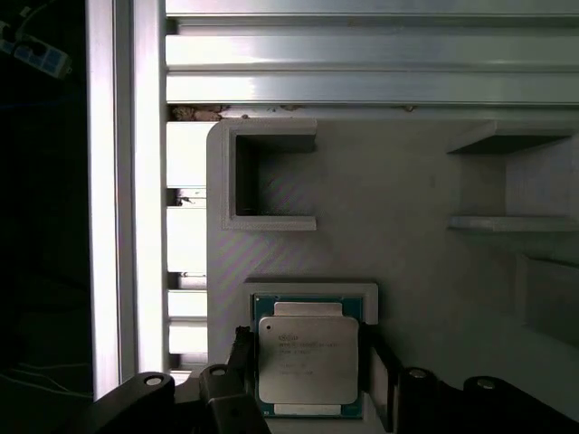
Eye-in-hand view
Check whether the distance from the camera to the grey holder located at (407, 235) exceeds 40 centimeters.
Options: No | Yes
No
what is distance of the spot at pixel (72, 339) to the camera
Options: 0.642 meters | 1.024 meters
1.024 meters
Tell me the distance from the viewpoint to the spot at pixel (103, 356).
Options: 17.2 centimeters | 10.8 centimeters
17.2 centimeters
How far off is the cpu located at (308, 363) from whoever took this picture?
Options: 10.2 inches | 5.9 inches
5.9 inches
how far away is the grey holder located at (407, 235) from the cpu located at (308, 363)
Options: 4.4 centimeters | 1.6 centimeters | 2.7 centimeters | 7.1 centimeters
7.1 centimeters
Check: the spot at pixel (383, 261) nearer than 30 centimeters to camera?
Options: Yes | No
Yes
